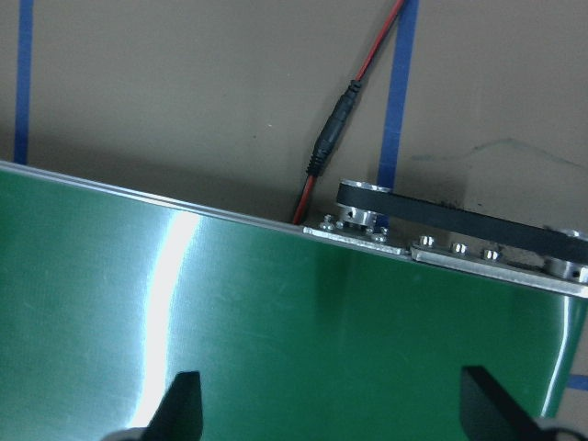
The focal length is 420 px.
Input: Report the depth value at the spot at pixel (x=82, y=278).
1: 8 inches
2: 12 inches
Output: 1
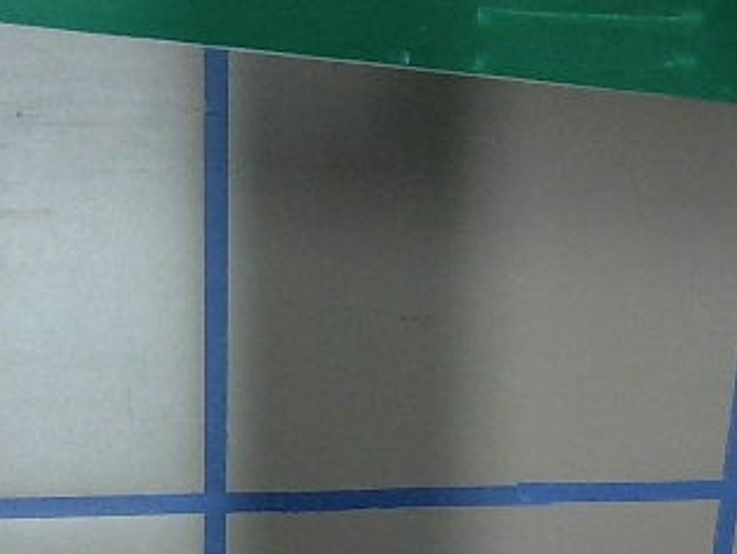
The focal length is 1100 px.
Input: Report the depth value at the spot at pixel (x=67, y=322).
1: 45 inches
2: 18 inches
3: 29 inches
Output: 2
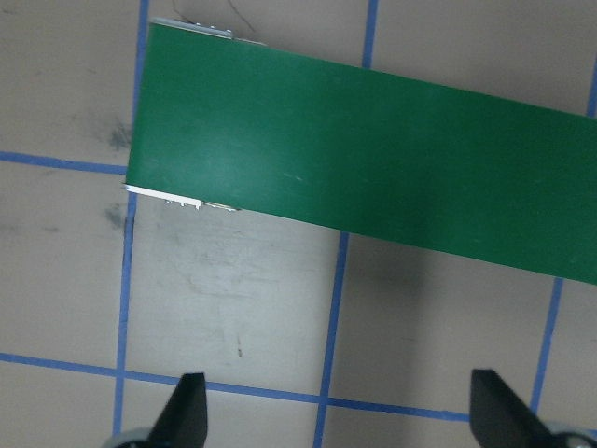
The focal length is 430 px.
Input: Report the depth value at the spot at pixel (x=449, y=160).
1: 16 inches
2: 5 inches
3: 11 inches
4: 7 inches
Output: 1
